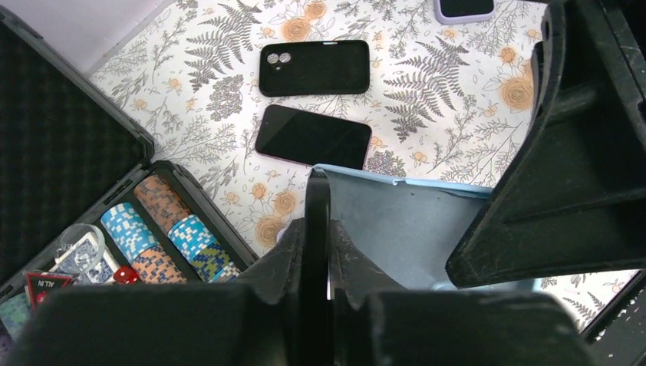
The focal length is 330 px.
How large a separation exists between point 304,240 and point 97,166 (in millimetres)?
396

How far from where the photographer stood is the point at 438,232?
0.525 ft

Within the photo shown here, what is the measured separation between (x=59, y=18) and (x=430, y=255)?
0.546m

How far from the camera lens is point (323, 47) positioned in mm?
459

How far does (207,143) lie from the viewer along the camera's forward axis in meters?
0.457

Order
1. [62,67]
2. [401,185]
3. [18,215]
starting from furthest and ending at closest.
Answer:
1. [18,215]
2. [62,67]
3. [401,185]

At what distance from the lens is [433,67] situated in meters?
0.442

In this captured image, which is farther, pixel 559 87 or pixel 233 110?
pixel 233 110

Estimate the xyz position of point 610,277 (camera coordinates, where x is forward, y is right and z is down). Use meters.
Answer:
(0.372, 0.330, 0.108)

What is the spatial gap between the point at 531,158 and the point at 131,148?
422 millimetres

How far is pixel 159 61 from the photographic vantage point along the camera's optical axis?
49.1cm

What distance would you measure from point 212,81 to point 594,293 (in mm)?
552

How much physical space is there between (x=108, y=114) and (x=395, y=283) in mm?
420

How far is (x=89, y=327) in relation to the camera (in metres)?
0.032

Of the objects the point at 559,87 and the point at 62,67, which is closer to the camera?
the point at 559,87

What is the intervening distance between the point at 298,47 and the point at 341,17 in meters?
0.076

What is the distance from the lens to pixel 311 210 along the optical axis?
0.365ft

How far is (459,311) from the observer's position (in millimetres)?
32

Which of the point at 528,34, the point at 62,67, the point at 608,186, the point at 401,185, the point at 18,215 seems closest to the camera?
the point at 608,186

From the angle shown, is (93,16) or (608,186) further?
(93,16)

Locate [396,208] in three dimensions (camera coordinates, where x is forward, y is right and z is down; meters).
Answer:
(0.161, 0.036, 0.012)

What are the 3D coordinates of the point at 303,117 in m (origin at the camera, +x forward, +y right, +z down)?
(0.440, -0.026, -0.088)

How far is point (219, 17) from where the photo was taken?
49.4 centimetres
